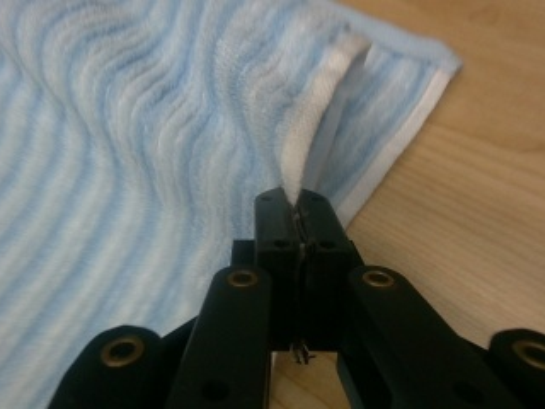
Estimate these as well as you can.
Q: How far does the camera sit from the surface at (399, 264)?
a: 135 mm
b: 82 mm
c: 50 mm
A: a
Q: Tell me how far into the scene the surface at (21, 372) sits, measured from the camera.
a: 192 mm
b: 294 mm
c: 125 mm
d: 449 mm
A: c
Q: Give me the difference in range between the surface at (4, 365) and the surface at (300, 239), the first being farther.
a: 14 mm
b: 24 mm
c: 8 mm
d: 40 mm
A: d
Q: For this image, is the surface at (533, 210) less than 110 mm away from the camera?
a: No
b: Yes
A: a
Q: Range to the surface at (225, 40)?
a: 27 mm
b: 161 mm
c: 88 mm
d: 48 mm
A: b
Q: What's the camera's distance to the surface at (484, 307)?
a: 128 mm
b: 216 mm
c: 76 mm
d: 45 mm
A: a
